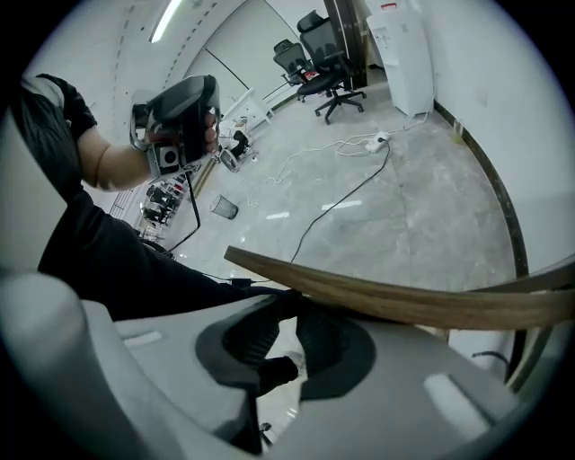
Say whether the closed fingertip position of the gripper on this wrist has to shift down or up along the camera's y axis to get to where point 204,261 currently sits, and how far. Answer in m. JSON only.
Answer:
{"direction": "down", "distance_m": 0.395}

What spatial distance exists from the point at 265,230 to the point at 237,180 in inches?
51.63

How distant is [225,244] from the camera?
4.811ft

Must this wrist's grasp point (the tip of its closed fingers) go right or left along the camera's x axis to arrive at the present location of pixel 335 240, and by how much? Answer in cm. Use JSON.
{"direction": "right", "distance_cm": 28.3}

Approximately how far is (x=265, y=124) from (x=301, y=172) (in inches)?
91.66

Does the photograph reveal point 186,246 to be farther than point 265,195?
Yes

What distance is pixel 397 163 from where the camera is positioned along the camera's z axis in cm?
67.7

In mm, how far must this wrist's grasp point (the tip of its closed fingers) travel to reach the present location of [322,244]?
726

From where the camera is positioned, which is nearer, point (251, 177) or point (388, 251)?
point (388, 251)

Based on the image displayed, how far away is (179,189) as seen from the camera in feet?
12.81

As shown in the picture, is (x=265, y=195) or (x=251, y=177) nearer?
(x=265, y=195)

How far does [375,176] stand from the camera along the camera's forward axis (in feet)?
2.44

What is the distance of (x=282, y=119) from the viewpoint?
2073 millimetres

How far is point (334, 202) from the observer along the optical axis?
857 millimetres

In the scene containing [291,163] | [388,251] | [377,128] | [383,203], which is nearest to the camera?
[388,251]

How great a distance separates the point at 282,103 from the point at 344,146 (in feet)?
9.68

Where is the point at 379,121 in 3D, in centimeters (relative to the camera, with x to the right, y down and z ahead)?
(80.8, -95.1, 86.5)

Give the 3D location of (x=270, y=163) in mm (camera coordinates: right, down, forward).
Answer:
(-215, -825, 1577)

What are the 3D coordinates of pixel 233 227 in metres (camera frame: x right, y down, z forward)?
(-0.634, -0.016, 1.491)

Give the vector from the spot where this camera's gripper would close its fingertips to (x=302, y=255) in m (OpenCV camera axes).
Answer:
(0.098, 0.116, 0.743)

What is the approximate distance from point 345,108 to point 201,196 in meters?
3.52

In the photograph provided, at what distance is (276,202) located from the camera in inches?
47.41

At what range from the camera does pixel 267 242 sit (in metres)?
1.08

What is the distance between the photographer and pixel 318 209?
91.2cm

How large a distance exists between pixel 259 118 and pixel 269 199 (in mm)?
2418

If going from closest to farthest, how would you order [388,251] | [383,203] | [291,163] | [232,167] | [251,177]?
[388,251], [383,203], [291,163], [251,177], [232,167]

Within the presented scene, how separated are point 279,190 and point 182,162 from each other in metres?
1.10
